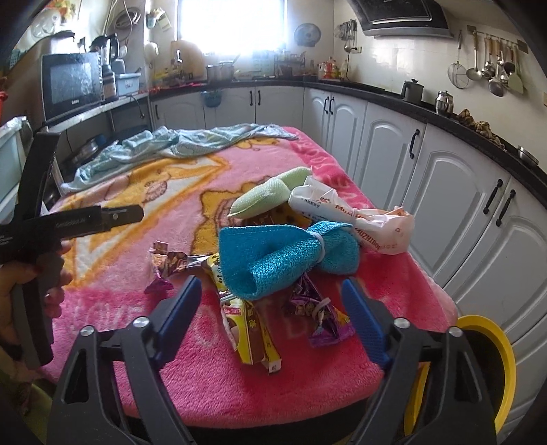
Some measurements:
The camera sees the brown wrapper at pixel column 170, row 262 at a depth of 232 mm.
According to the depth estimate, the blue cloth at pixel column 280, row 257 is 168 mm from the camera.
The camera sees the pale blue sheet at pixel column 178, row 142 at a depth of 532 mm.
